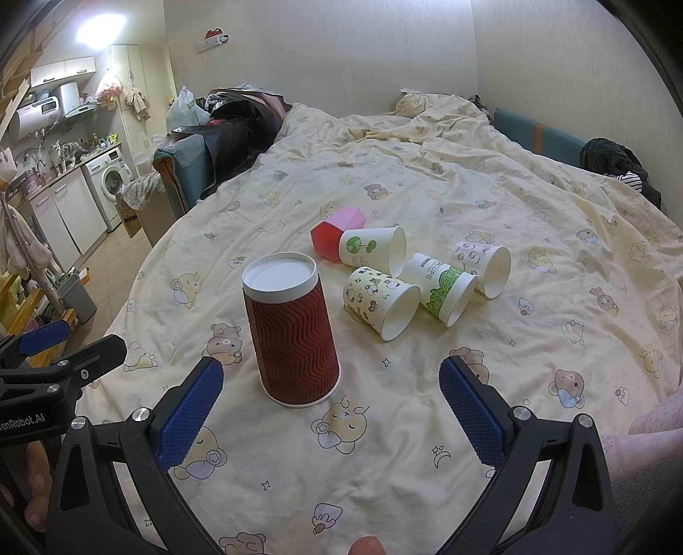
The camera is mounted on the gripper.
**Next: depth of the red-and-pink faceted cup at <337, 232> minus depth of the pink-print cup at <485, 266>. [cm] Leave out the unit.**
10.2

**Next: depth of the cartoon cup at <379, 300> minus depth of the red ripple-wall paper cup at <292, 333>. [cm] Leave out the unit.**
7.5

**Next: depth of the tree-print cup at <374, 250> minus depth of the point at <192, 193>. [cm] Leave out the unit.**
-25.5

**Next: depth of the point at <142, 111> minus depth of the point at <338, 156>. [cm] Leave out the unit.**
109.7

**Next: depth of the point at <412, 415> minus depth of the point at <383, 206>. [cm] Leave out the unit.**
-28.7

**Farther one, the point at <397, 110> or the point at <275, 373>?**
point at <397, 110>

